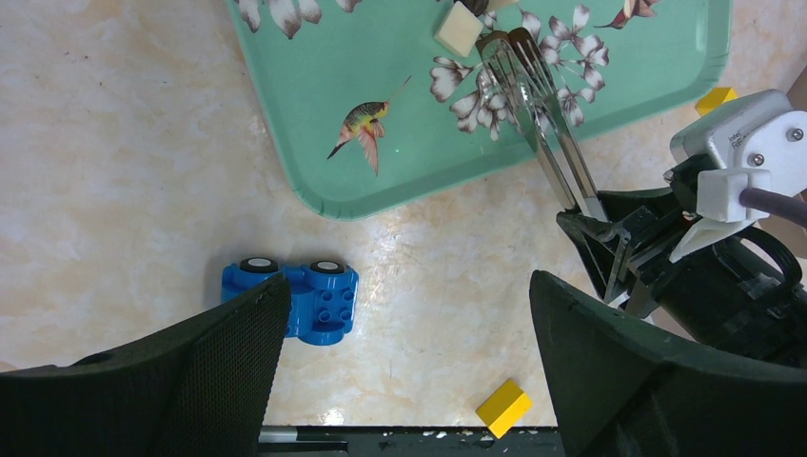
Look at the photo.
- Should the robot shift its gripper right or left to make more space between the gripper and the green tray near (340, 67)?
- right
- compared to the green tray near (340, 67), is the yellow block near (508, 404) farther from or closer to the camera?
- farther
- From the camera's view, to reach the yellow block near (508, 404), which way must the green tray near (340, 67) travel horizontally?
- right
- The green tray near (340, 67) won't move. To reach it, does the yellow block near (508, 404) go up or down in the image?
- up
